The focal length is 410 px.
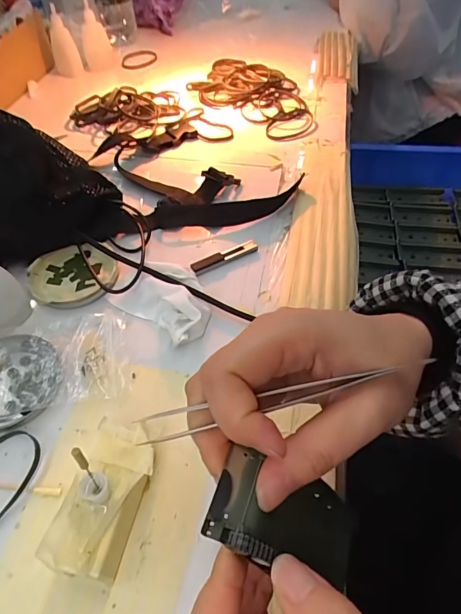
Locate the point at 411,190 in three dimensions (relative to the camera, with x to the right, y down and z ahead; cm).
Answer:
(31.2, -20.2, 70.6)

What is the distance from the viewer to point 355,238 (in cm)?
41.5

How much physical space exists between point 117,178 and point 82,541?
387mm

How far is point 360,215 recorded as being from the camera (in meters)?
0.67

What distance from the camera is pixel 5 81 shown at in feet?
1.98

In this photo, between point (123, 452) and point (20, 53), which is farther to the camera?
point (20, 53)

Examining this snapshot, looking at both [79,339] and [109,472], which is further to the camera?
[79,339]

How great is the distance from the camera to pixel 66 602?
0.23 metres

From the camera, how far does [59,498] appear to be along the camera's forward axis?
26.3 centimetres

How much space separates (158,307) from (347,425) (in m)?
0.22

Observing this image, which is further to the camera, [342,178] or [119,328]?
[342,178]

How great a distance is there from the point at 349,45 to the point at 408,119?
35.1 cm

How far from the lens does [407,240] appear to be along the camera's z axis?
2.101 ft

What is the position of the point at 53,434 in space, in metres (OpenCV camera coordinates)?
(-0.126, 0.091, 0.291)

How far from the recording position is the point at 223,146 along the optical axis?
52.3cm

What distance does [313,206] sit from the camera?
16.68 inches

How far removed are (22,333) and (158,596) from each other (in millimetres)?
218

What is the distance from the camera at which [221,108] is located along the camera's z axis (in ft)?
1.89

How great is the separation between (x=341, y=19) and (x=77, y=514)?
0.86 metres

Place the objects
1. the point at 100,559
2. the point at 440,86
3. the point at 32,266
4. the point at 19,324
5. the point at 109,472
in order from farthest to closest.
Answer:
1. the point at 440,86
2. the point at 32,266
3. the point at 19,324
4. the point at 109,472
5. the point at 100,559

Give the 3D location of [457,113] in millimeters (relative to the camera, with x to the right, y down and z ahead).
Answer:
(533, -455, 959)

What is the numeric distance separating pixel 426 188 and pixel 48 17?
2.179 feet

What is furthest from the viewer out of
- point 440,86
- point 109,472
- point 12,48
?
point 440,86
